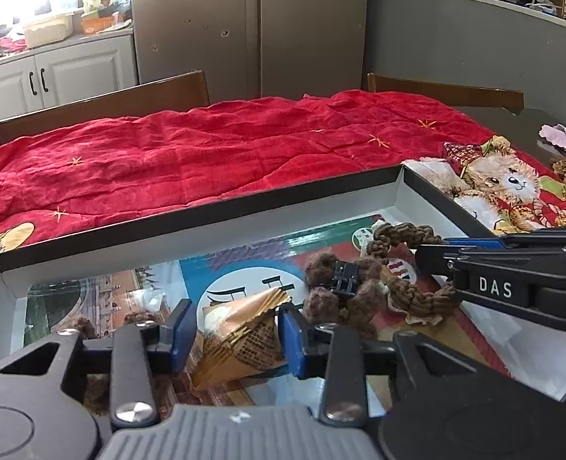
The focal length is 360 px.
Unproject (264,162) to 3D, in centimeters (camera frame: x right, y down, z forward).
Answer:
(-1.8, -6.7, 35.6)

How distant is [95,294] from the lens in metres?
0.20

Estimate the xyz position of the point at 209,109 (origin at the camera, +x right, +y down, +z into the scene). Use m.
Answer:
(-0.096, -0.161, 0.456)

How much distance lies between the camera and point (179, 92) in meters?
0.58

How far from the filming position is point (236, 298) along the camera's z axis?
0.21m

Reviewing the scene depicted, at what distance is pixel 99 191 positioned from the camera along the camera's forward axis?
0.984 ft

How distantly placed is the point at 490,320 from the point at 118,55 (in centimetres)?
161.2

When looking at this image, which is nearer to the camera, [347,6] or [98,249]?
[98,249]

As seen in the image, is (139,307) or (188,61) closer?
(139,307)

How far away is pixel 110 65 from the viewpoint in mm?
1321

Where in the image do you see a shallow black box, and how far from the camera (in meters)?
[197,212], 0.227 meters

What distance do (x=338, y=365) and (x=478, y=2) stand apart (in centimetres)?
123.5

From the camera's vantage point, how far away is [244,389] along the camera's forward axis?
0.538 ft

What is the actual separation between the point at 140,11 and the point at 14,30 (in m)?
0.95

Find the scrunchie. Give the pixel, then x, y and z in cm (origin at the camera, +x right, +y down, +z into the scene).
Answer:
(404, 238), at (8.2, 0.6, 23.3)

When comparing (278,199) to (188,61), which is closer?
(278,199)

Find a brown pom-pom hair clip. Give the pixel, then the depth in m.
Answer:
[342,282], 0.186 m

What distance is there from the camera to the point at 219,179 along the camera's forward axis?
324 millimetres

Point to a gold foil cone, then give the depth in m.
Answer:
[240, 340], 0.151 m

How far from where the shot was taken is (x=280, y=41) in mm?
1211

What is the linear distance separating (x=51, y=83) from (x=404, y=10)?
1.51 metres
